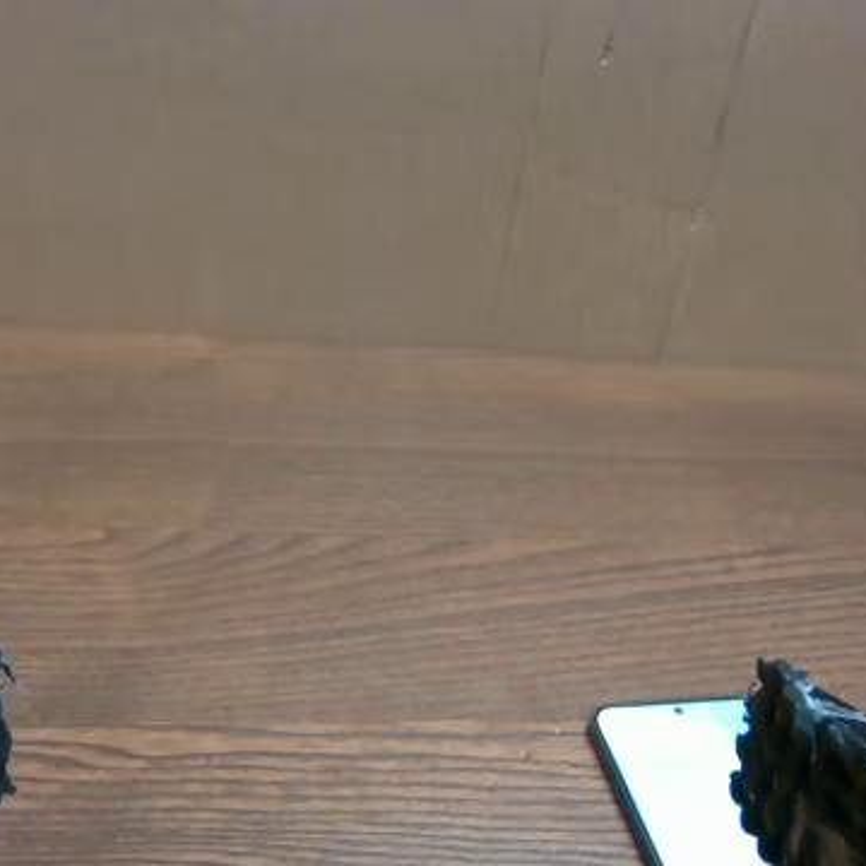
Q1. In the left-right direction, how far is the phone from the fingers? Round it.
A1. 4 inches to the right

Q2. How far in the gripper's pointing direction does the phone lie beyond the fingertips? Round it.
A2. 6 inches

